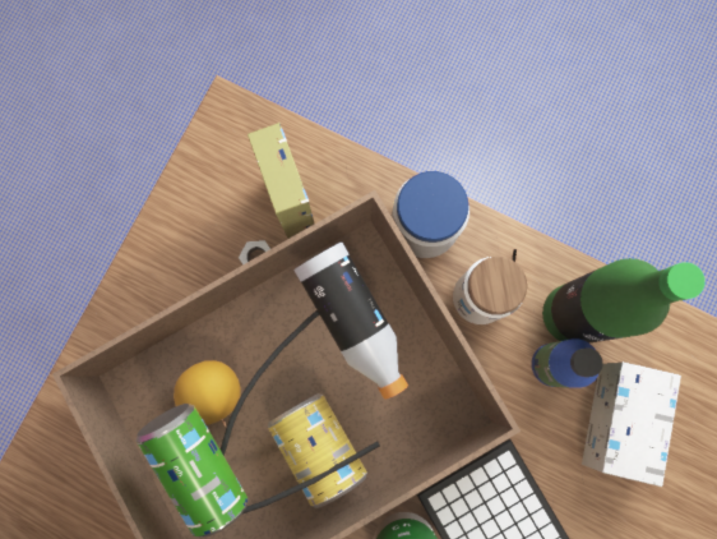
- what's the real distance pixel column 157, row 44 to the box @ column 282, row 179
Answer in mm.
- 1403 millimeters
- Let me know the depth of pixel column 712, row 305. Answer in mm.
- 1831 millimeters
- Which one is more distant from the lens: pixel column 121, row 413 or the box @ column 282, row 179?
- Pixel column 121, row 413
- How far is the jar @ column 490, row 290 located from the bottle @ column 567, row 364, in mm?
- 113 millimeters
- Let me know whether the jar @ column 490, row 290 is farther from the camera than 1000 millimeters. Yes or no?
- No
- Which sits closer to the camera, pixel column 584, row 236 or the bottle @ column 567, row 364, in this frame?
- The bottle @ column 567, row 364
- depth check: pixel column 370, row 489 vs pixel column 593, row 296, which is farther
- Pixel column 370, row 489
